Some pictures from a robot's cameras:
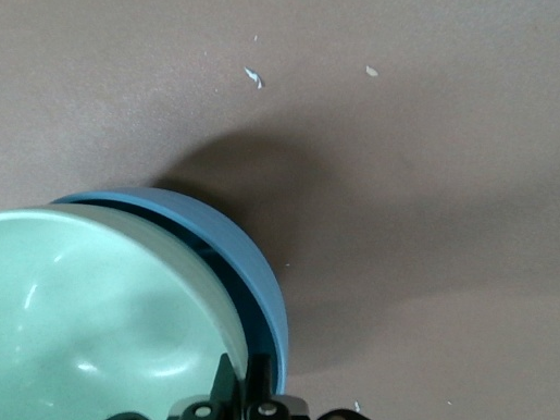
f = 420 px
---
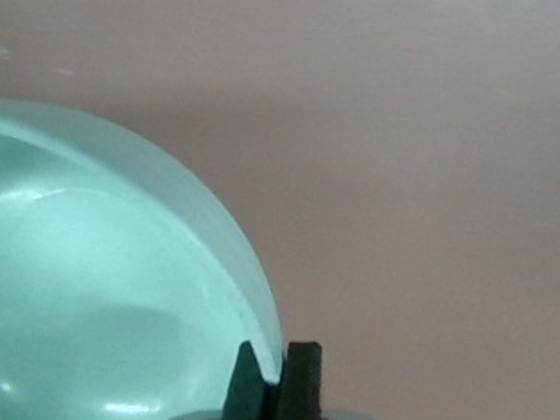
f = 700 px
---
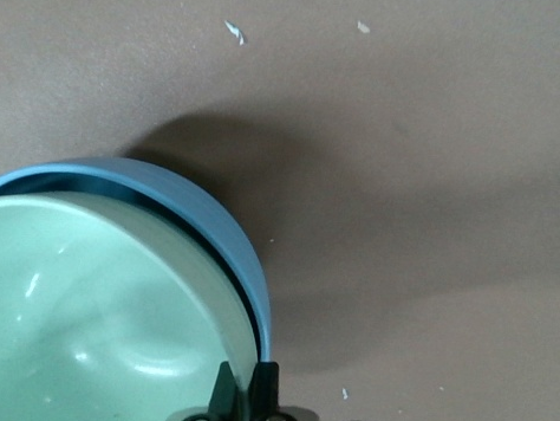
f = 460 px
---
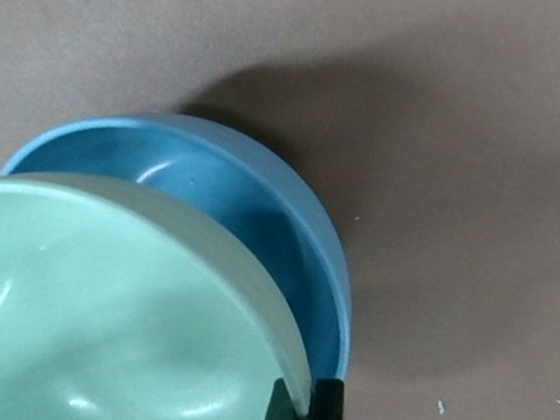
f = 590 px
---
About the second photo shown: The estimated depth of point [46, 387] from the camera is 8 in.
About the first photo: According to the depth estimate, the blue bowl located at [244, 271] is 6 in from the camera.
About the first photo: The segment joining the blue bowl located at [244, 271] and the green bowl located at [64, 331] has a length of 4 in.
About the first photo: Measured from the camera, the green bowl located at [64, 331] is 7 in away.
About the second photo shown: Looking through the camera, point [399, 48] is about 19 in away.
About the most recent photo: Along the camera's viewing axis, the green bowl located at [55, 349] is 8 in out.
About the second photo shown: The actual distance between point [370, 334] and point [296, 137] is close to 6 in.
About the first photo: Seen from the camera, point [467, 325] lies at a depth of 8 in.
